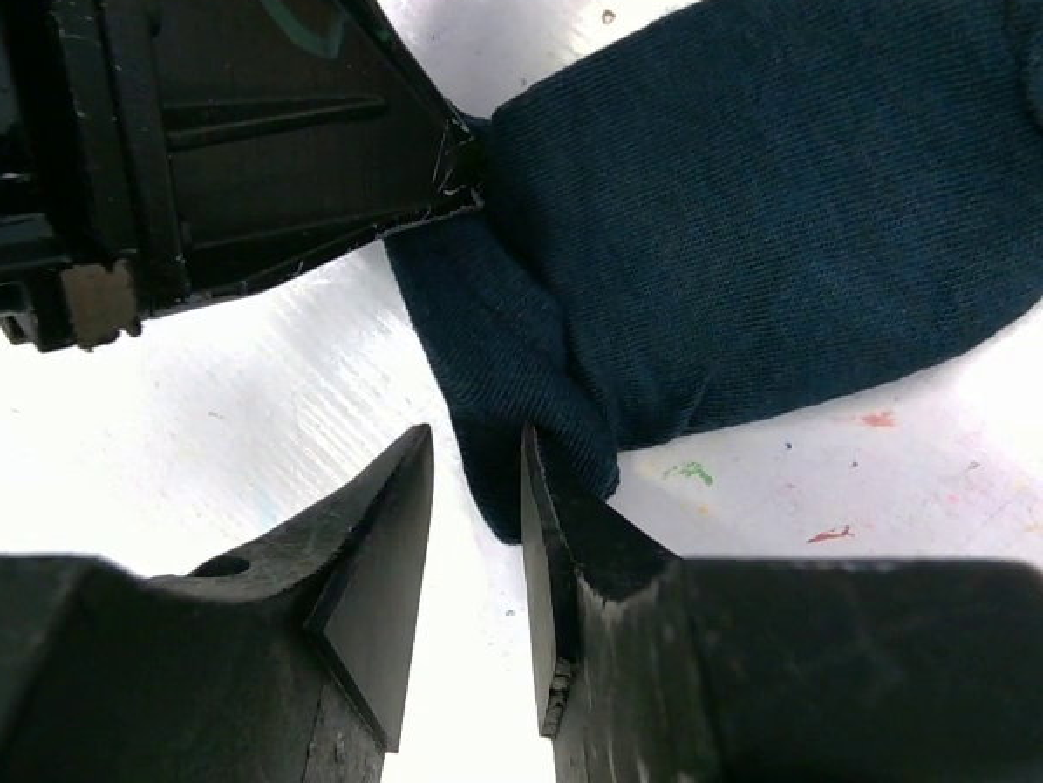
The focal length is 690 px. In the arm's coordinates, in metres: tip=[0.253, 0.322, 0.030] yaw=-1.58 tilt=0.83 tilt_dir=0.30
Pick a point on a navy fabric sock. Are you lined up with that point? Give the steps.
Navy fabric sock: at (766, 208)
Going straight down, the gripper lands at: (478, 443)
Gap right in the picture ≈ 0.059 m
Gap up in the picture ≈ 0.051 m
Picture right, in the arm's axes = (cos(yaw), sin(yaw)) = (cos(-1.58), sin(-1.58)) = (-0.009, -1.000)
Picture up, in the arm's axes = (-sin(yaw), cos(yaw)) = (1.000, -0.009)
Move = gap right × picture right + gap up × picture up = 0.059 × (-0.009, -1.000) + 0.051 × (1.000, -0.009) = (0.050, -0.059) m
New position = tip + move = (0.253, 0.322) + (0.050, -0.059) = (0.303, 0.263) m
Distance to move = √(0.050² + (-0.059)²) = 0.077 m
Lined up (within 0.02 m)? 0.077 ≥ 0.02, so no
